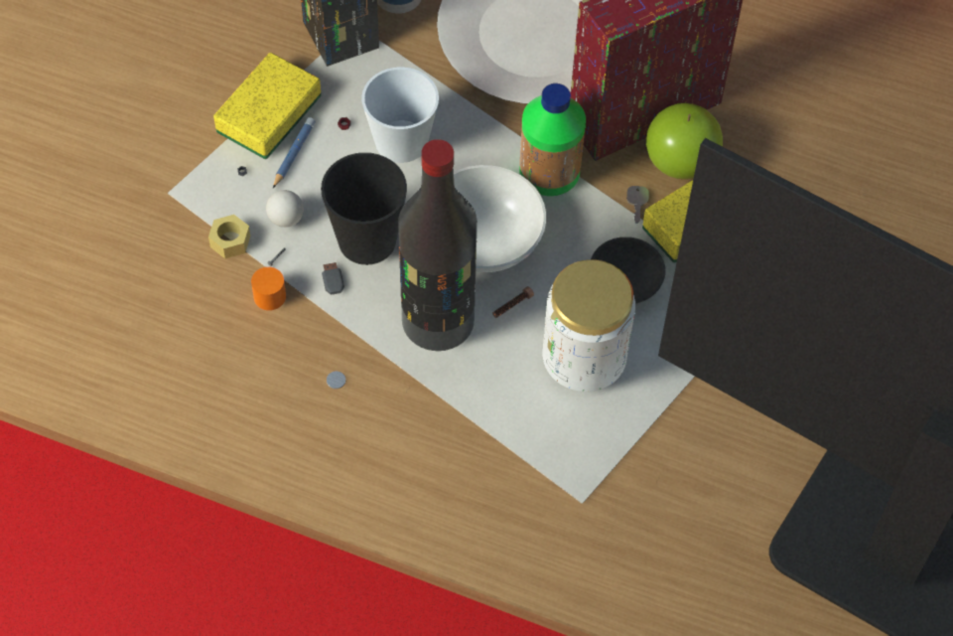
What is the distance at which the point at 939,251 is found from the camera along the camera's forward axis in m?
2.06

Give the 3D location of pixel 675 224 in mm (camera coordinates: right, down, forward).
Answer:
(210, -99, 2031)

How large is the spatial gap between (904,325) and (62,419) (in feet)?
2.82

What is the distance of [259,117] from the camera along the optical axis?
209.9 cm

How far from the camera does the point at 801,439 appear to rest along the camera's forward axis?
194.8 centimetres

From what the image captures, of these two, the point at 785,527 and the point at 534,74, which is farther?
the point at 534,74

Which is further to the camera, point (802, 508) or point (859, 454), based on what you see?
point (802, 508)

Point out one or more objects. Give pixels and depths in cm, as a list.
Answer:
- key (637, 199): 208.7 cm
- cup (400, 111): 212.3 cm

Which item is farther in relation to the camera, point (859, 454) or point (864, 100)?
point (864, 100)

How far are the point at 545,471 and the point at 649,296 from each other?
0.22 metres

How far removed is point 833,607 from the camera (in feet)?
6.09

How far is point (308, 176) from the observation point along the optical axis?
2.10 meters

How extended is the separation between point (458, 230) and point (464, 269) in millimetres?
62

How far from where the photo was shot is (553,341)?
191.3cm

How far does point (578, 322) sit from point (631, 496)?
189 mm

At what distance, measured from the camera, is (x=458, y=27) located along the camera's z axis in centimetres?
219.3

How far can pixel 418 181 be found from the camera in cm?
209.8

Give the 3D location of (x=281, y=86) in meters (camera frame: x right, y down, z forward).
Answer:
(-0.215, -0.255, 2.121)
